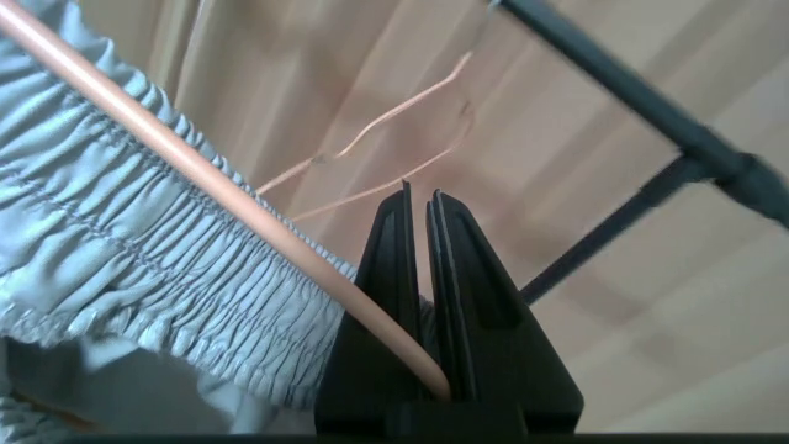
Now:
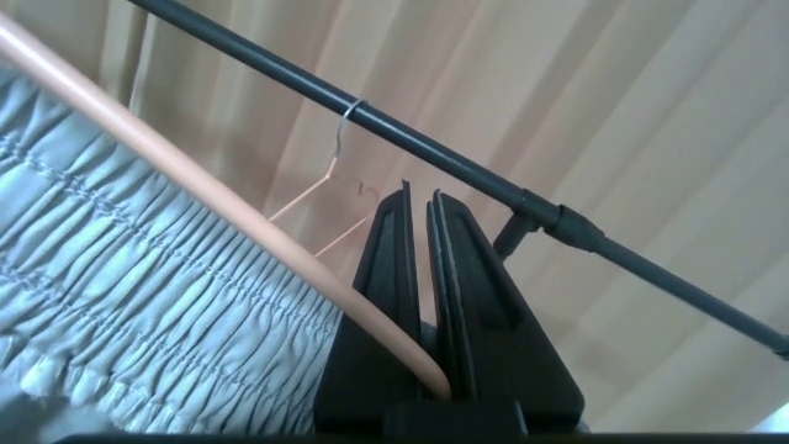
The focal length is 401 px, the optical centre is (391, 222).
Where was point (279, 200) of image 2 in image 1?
[351, 121]
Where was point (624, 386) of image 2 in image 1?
[684, 380]
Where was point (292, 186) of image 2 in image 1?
[370, 107]
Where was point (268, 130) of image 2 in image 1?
[354, 37]
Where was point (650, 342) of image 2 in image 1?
[730, 340]
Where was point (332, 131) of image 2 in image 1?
[426, 48]
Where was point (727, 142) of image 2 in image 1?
out of view
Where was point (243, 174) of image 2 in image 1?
[318, 86]
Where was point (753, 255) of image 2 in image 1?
out of view
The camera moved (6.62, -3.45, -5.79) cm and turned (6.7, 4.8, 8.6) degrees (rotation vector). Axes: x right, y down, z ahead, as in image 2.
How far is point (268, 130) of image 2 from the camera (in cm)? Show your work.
In image 1: (354, 37)
Lens distortion: small
Without the rotation = (354, 37) rotated by (-6.7, -4.8, -8.6) degrees = (299, 99)
Parallax in x = 299 − 268 = 31 px
Pixels from centre = 299 − 391 = -92 px
Depth = (focal length × move right − pixels from centre × move ahead) ÷ parallax = (401 × 6.62 − (-92) × (-5.79)) ÷ 31 = (2654.62 − 532.68) ÷ 31 = 2121.94 ÷ 31 = 68.4 cm
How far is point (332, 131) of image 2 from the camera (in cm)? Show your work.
In image 1: (426, 48)
Lens distortion: small
Without the rotation = (426, 48) rotated by (-6.7, -4.8, -8.6) degrees = (370, 101)
Parallax in x = 370 − 332 = 38 px
Pixels from centre = 370 − 391 = -21 px
Depth = (focal length × move right − pixels from centre × move ahead) ÷ parallax = (401 × 6.62 − (-21) × (-5.79)) ÷ 38 = (2654.62 − 121.59) ÷ 38 = 2533.03 ÷ 38 = 66.7 cm
